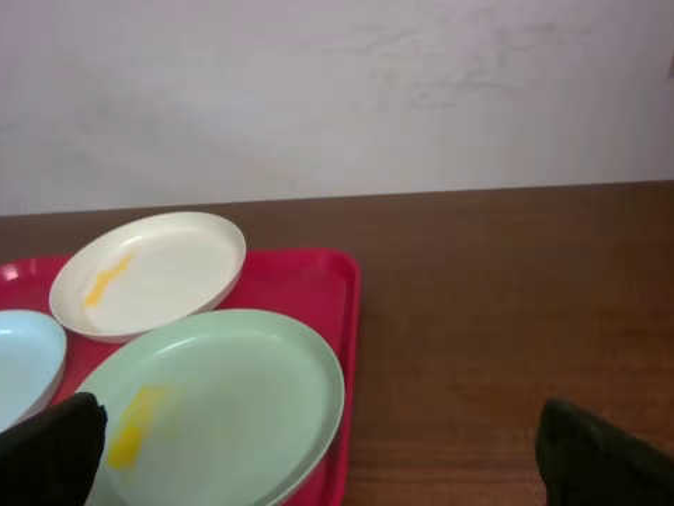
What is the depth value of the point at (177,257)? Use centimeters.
Roughly 47.6 centimeters.
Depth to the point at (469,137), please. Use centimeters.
It's roughly 58.2 centimeters from the lens.
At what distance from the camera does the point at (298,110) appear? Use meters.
0.576 meters from the camera.
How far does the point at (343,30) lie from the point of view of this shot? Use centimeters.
Roughly 52.8 centimeters from the viewpoint.
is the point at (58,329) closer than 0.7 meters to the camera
yes
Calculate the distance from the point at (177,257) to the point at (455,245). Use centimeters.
Close to 29.6 centimeters.
